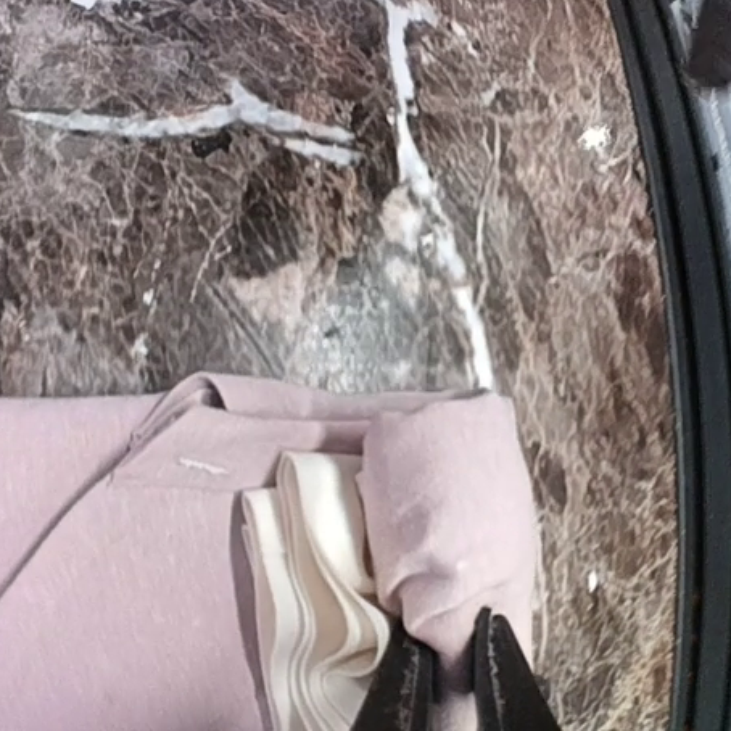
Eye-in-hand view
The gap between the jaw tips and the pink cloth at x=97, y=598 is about 0.063 metres.
